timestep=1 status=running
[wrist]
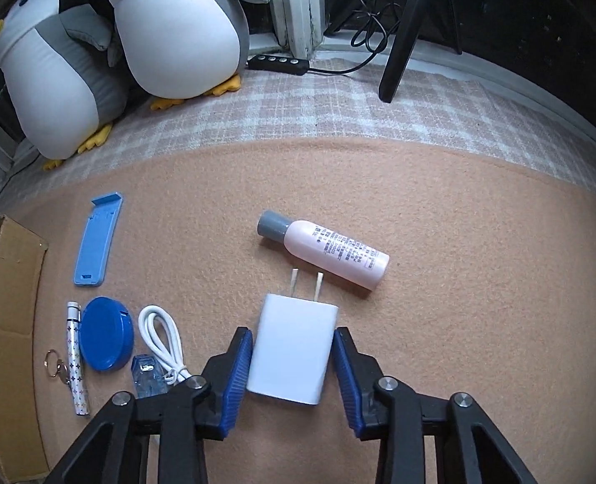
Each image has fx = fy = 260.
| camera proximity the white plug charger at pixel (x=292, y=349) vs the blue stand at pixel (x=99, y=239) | the white plug charger |
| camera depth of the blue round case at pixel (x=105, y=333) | 0.119 m |
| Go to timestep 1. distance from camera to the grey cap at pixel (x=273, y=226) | 0.135 m |
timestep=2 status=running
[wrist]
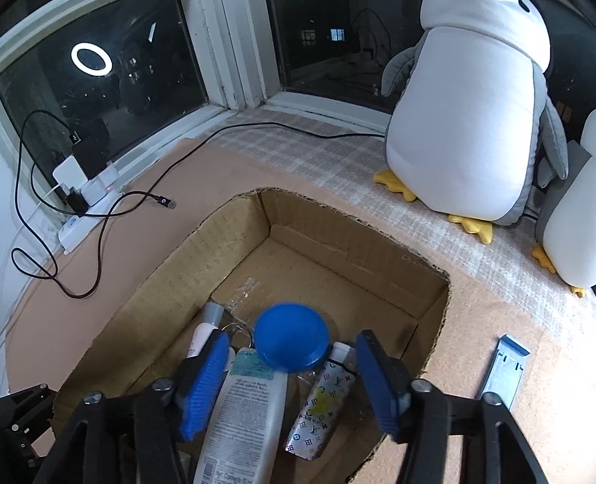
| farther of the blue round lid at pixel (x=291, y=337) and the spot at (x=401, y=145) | the spot at (x=401, y=145) |
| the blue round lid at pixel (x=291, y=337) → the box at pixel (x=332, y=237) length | 0.078 m |
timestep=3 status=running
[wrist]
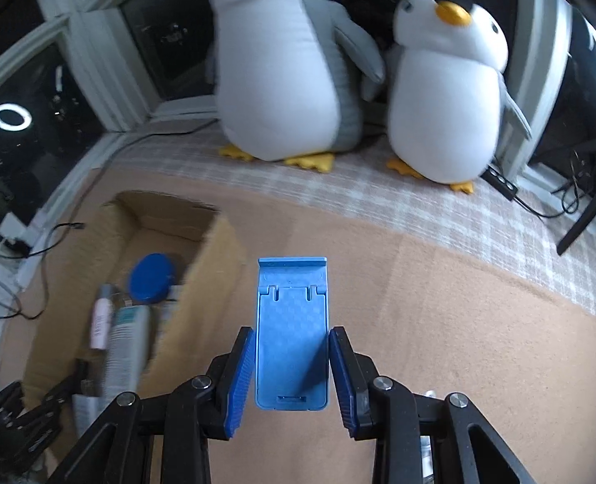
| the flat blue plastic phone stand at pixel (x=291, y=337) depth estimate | 0.117 m |
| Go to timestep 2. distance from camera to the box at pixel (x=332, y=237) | 0.189 m |
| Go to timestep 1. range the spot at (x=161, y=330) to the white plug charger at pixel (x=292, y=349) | 0.084 m |
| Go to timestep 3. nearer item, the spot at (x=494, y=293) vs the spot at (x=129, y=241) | the spot at (x=494, y=293) |
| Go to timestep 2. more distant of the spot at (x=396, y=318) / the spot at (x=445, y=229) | the spot at (x=445, y=229) |
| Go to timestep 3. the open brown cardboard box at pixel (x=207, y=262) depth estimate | 0.164 m |
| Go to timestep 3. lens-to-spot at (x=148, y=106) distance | 0.448 m |
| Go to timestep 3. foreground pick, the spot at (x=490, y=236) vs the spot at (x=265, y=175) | the spot at (x=490, y=236) |
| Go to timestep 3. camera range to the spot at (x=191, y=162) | 0.332 m |
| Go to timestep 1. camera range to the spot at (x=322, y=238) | 0.126 m |
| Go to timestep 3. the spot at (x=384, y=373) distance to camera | 0.160 m |
